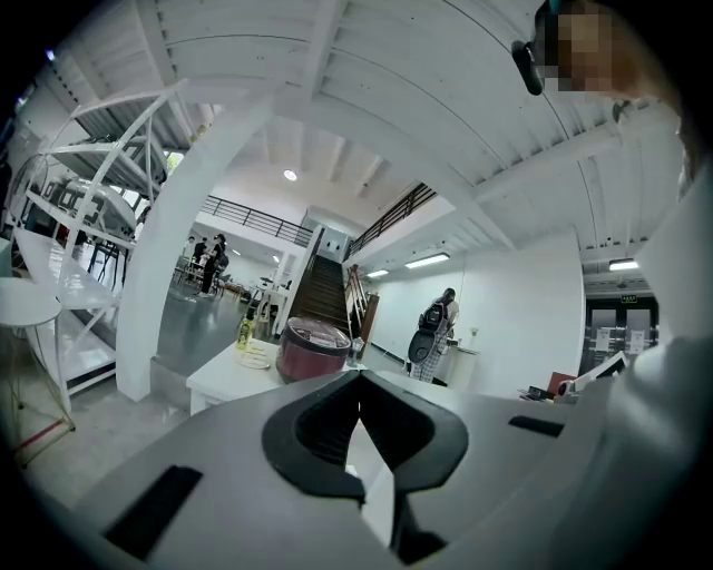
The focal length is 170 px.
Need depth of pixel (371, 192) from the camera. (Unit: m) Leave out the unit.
7.09
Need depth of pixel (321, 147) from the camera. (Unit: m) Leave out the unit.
5.32
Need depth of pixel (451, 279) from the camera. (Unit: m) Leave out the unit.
3.19
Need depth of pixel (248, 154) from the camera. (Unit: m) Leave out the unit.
5.33
